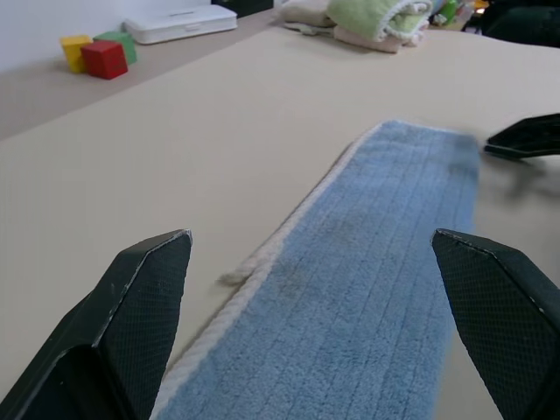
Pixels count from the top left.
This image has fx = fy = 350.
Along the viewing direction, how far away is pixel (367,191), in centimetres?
Roughly 27.5 cm.

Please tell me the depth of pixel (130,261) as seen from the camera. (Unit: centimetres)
Roughly 7.2 cm.

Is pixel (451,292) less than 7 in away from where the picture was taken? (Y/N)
Y.

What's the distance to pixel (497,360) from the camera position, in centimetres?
Roughly 7.1 cm.

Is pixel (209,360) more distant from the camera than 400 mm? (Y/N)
N.

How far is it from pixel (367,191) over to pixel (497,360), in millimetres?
Roughly 211 mm.

